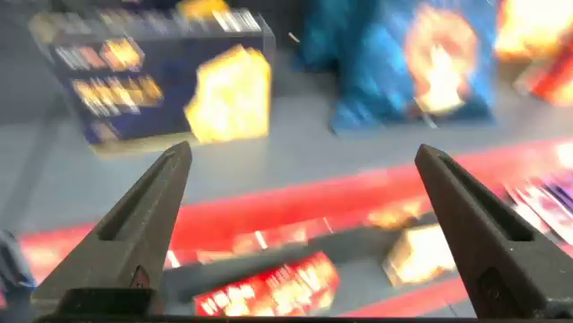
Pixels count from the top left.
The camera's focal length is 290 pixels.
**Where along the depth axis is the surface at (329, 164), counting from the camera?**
29.2 cm

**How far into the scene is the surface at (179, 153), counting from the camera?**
11.3 cm

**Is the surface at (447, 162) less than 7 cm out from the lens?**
no

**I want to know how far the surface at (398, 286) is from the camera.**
64.0 cm

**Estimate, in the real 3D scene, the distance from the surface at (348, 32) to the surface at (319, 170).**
17.9 cm

